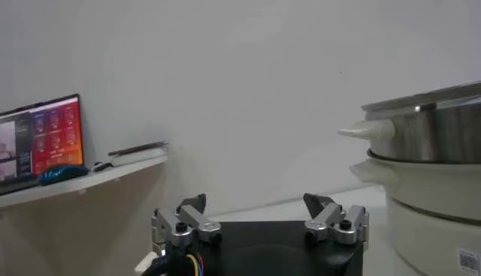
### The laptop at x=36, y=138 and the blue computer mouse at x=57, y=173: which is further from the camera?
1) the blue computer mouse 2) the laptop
2

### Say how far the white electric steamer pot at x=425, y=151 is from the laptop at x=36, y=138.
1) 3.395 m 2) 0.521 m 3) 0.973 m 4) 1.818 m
3

